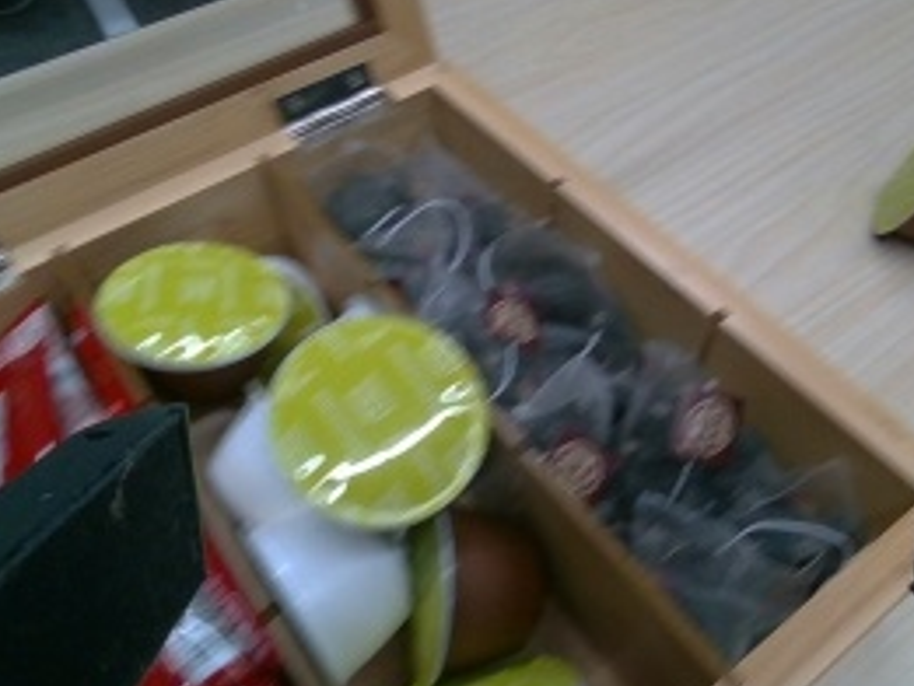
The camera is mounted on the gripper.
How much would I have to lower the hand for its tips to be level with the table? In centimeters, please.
The tips are 13.5 cm up.
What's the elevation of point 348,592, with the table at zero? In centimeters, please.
Its height is 5.4 cm.
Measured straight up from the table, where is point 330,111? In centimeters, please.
Its height is 7.3 cm.
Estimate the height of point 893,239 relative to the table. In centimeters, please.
It's 0.0 cm up.
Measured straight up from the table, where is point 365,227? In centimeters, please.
Its height is 5.6 cm.
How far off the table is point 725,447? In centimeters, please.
Its height is 5.0 cm.
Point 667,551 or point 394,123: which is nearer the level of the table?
Point 667,551 is lower.
